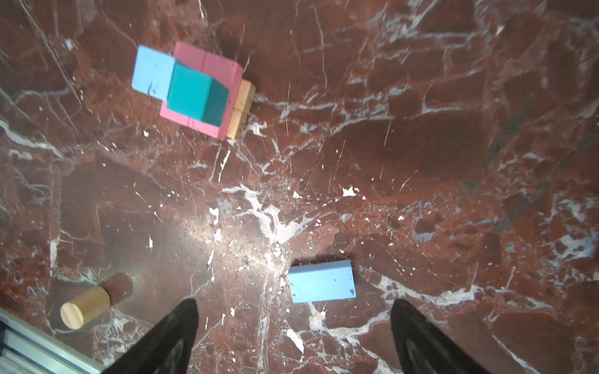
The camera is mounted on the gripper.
The teal cube at x=198, y=96: nearer than 9 cm to the end effector's fingertips? Yes or no?

no

In the left-right direction, how far is the longer light blue block at x=321, y=282 from the fingers in cm? No need to be exact.

right: 3

How long is a straight line from the fingertips to the tan cylinder in cm? No need to be exact. Number only.

28

find the forward offset of the longer light blue block at x=321, y=282 from the fingertips along the gripper's pointing direction
Measure in cm. No need to be exact. Number only.

8

